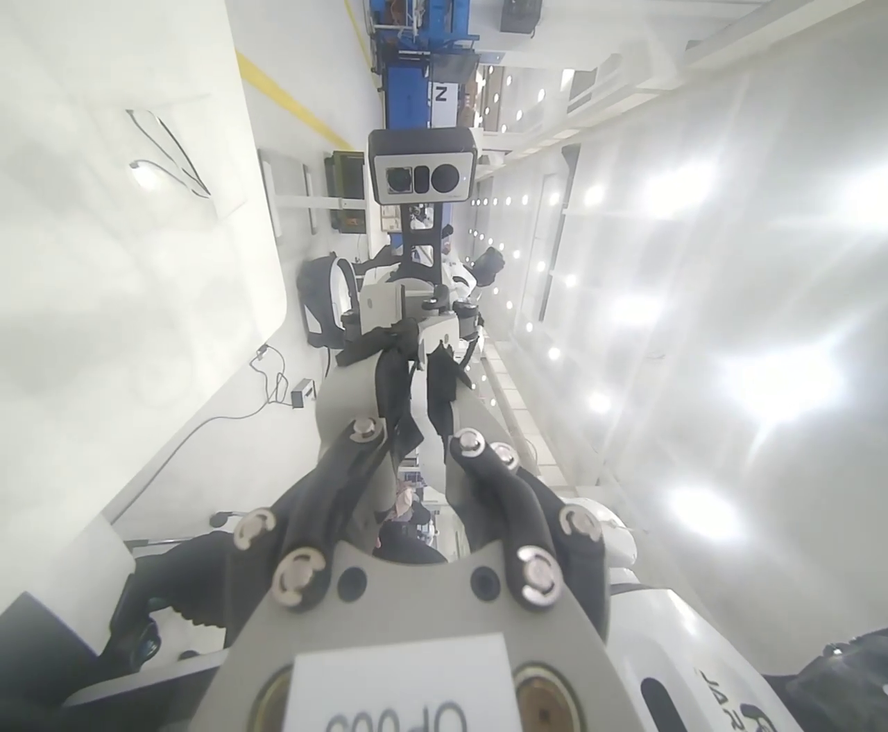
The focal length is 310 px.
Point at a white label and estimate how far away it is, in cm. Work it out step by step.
Pixel: (451, 685)
Endpoints: (291, 683), (512, 683)
Span in pixels = 512 - 291 = 221 px
True span: about 3.3 cm
Distance = focal length * true span / span in pixels = 310 * 3.3 / 221 = 4.6 cm
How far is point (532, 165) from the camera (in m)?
6.59
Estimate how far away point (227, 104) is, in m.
0.38
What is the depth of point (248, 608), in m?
0.06
